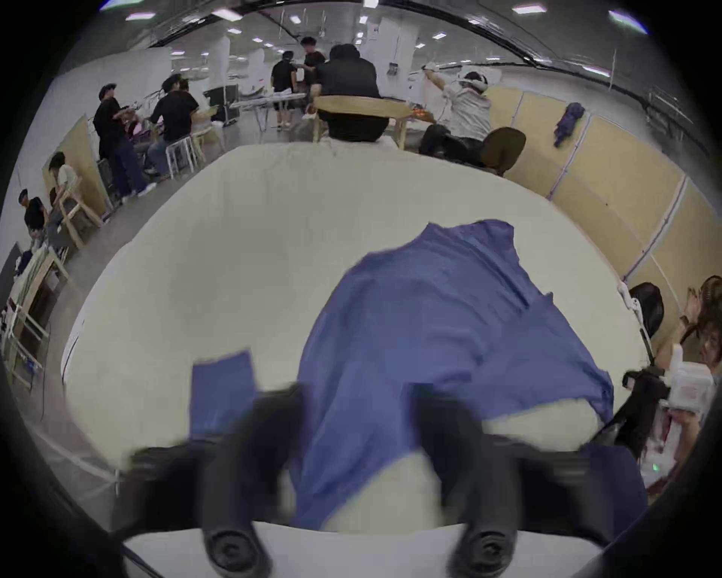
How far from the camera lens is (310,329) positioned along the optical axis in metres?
0.262

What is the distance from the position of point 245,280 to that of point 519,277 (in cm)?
50.5

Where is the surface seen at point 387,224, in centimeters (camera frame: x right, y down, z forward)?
(5.4, -13.6, 42.3)

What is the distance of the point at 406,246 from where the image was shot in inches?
14.87

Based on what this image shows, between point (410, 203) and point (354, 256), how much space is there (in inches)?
10.08

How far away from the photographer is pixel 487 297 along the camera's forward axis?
12.85 inches

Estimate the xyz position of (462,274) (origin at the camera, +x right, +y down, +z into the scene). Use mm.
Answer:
(178, -27, 347)

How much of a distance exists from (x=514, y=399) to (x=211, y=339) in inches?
16.30

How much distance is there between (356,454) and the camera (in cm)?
16.7

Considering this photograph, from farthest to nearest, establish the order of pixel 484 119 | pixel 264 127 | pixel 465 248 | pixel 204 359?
pixel 264 127 → pixel 484 119 → pixel 465 248 → pixel 204 359

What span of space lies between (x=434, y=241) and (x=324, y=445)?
377 millimetres

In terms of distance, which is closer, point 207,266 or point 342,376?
point 342,376

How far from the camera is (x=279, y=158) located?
634mm

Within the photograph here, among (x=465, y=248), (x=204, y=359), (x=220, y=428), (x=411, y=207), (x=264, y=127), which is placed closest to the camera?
(x=220, y=428)

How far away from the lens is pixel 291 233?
0.371 m

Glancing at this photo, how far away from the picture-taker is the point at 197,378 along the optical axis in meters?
0.196

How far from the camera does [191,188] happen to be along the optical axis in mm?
474

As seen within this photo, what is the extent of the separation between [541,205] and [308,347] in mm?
1260

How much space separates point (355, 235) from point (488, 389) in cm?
33.1

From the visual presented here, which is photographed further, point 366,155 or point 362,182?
point 366,155

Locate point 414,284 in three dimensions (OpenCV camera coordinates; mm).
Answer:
(80, -8, 312)

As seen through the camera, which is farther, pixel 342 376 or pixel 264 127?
pixel 264 127

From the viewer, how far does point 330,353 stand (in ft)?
0.785
